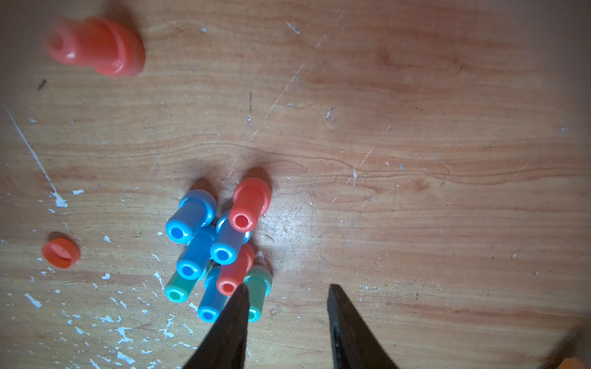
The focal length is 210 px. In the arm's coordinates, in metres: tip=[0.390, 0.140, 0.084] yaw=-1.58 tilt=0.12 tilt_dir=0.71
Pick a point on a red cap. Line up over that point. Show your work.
Red cap: pixel (60, 251)
Going straight down, the gripper lands at: (298, 215)
Error right in the image ~ -0.208 m
Error up in the image ~ -0.041 m
Image right, in the arm's axes = (cos(yaw), sin(yaw)) = (cos(-1.58), sin(-1.58)) = (-0.009, -1.000)
Image up, in the arm's axes = (-sin(yaw), cos(yaw)) = (1.000, -0.009)
Move = error right * image right + error up * image up = -0.208 * (-0.009, -1.000) + (-0.041) * (1.000, -0.009) = (-0.039, 0.208) m
Goal = tip + move = (0.390, 0.140) + (-0.039, 0.208) = (0.351, 0.348) m
Length of the move = sqrt((-0.039)**2 + 0.208**2) = 0.212 m
Already lined up (within 0.02 m)? 0.212 >= 0.02, so no
